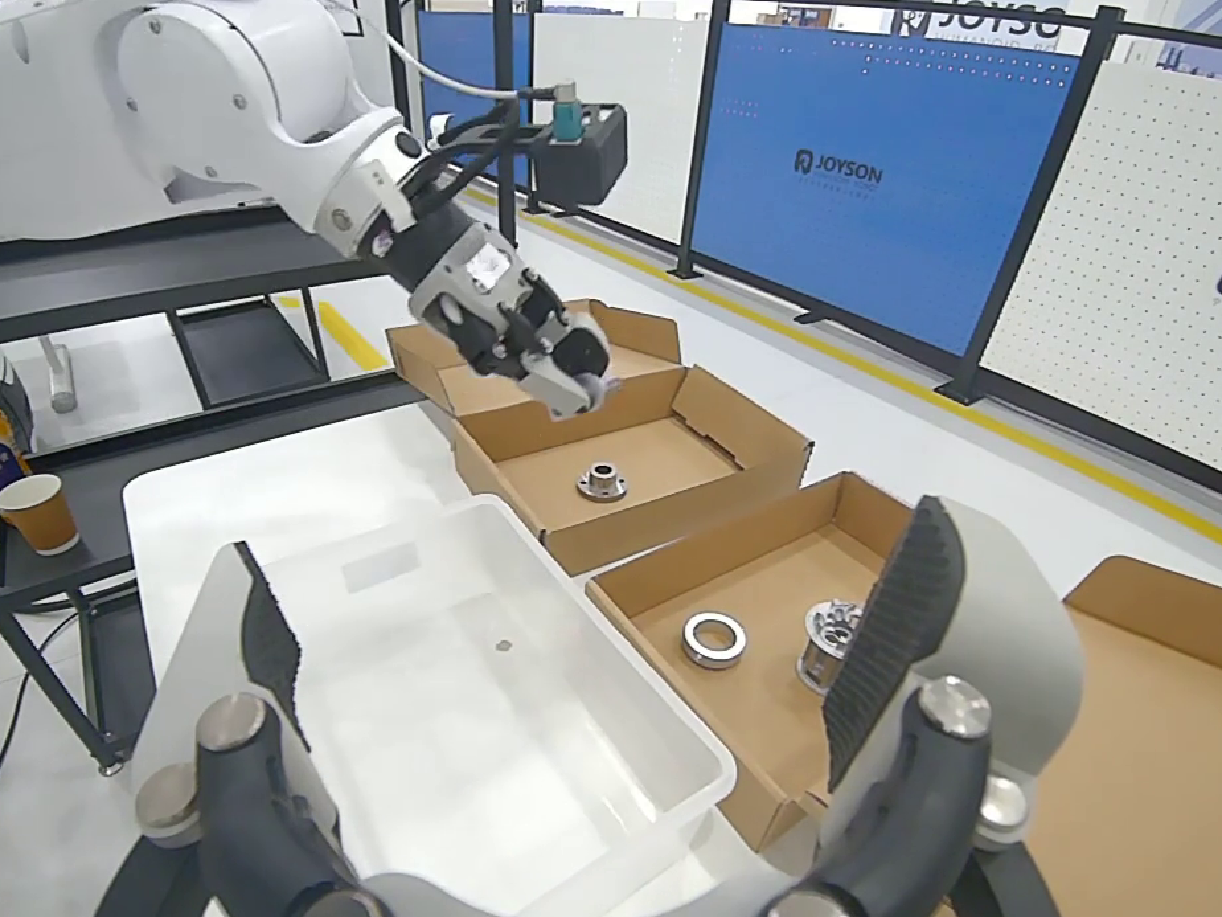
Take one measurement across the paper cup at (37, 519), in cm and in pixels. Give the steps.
Real size ~ 10.7 cm
Endpoints: (23, 477), (49, 555)
Size in the image = sqrt((49 - 23)**2 + (555 - 477)**2) = 82 px
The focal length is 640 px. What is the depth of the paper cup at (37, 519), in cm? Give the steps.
Depth = focal length * real size / size in the image = 640 * 10.7 / 82 = 83.5 cm
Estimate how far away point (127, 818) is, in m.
0.856
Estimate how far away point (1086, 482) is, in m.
1.598
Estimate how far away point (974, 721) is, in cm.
7.5
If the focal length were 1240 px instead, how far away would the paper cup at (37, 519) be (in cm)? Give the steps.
Depth = focal length * real size / size in the image = 1240 * 10.7 / 82 = 161.8 cm
